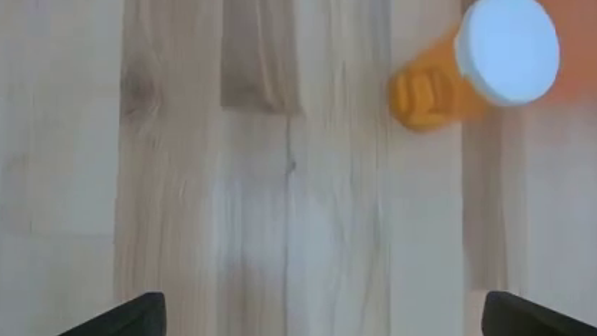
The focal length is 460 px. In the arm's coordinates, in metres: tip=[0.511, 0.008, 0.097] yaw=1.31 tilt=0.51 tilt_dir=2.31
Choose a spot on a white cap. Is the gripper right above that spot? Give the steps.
White cap: at (507, 45)
Where the gripper would land: (237, 283)
Gap right in the picture ≈ 0.093 m
Gap up in the picture ≈ 0.095 m
Picture right, in the arm's axes = (cos(yaw), sin(yaw)) = (cos(1.31), sin(1.31)) = (0.258, 0.966)
Picture up, in the arm's axes = (-sin(yaw), cos(yaw)) = (-0.966, 0.258)
Move = gap right × picture right + gap up × picture up = 0.093 × (0.258, 0.966) + 0.095 × (-0.966, 0.258) = (-0.068, 0.114) m
New position = tip + move = (0.511, 0.008) + (-0.068, 0.114) = (0.443, 0.122) m
Length of the move = √((-0.068)² + 0.114²) = 0.133 m
Lined up (within 0.02 m)? 0.133 ≥ 0.02, so no
